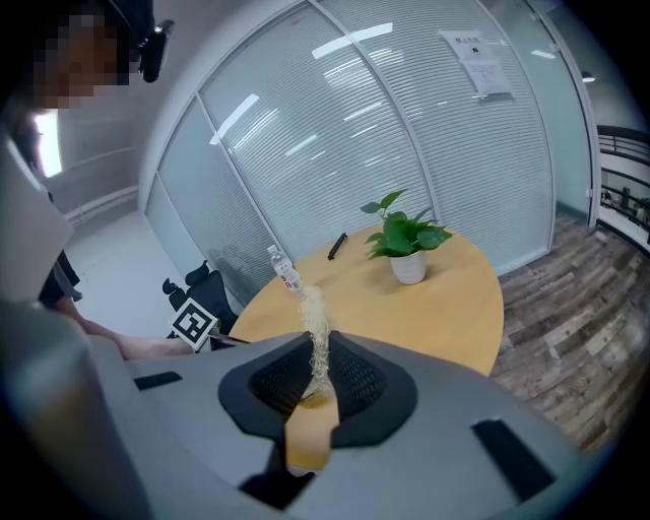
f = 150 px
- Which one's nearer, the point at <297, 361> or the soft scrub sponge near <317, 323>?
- the point at <297, 361>
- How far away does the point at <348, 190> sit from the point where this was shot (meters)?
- 0.856 meters
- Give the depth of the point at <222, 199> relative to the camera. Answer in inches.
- 43.7 inches
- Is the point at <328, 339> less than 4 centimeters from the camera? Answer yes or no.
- no
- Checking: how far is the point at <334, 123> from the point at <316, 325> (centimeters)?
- 98.7 centimeters
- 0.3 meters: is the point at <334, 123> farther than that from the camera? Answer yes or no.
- yes
